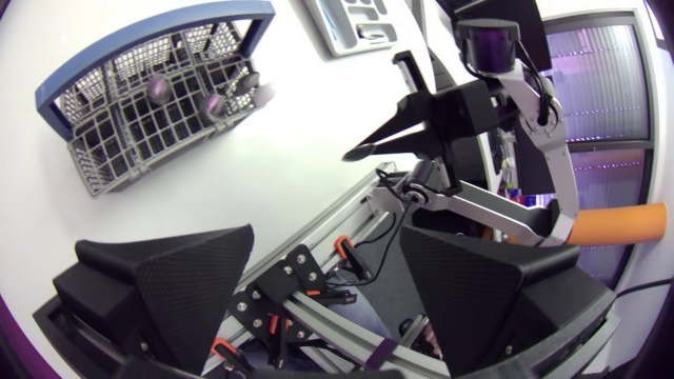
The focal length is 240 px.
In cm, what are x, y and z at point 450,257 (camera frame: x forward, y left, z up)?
(6.5, -3.9, -2.7)

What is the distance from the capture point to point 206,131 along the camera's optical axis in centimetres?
21.3

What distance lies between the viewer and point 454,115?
0.657 feet

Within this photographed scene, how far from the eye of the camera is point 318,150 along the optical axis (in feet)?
1.447

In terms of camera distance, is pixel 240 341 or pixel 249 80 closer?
pixel 249 80

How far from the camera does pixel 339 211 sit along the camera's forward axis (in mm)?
415

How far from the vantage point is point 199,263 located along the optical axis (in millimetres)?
63

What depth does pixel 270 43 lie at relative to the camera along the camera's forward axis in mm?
389

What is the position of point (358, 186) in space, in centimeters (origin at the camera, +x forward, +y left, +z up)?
(47.6, -6.3, -3.0)

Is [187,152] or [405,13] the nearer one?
[187,152]

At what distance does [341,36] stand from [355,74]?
3.92 inches

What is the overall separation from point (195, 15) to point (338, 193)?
0.393m

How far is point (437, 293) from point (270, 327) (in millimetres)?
330

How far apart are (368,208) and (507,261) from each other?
16.49 inches

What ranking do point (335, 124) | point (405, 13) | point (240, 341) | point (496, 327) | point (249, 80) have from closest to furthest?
point (496, 327) → point (249, 80) → point (240, 341) → point (335, 124) → point (405, 13)

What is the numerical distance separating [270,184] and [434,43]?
0.902m

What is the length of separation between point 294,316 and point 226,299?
22.0 cm

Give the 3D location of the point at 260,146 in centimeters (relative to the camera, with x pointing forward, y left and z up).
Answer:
(37.3, 10.7, 4.0)

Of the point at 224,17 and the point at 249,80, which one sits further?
the point at 249,80

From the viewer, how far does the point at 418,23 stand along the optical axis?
877 millimetres

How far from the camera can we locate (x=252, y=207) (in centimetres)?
35.8

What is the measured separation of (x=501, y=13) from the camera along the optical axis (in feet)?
2.359

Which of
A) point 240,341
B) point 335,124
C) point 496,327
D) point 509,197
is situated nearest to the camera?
point 496,327
